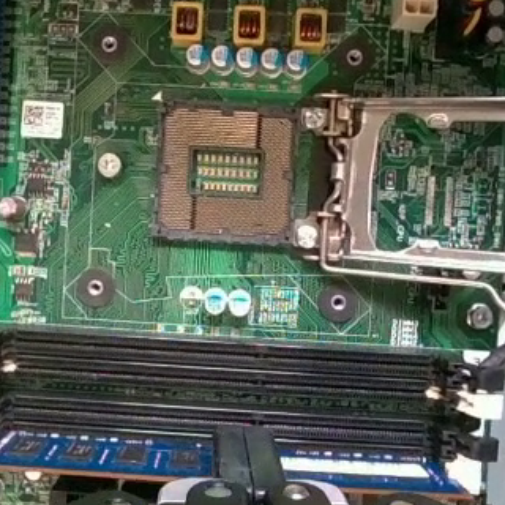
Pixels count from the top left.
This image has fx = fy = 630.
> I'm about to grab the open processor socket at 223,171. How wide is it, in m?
0.041 metres wide.
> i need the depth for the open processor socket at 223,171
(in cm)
Close to 19.2 centimetres.
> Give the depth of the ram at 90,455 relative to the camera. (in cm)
I'd say 18.0 centimetres.
